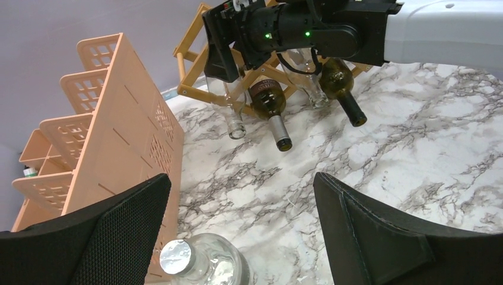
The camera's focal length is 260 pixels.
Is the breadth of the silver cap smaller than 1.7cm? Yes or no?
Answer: no
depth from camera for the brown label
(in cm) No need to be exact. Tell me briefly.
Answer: The brown label sits 51cm from the camera.
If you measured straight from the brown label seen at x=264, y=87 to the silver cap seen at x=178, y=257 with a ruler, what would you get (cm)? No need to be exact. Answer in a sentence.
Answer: The Euclidean distance from the brown label to the silver cap measures 36cm.
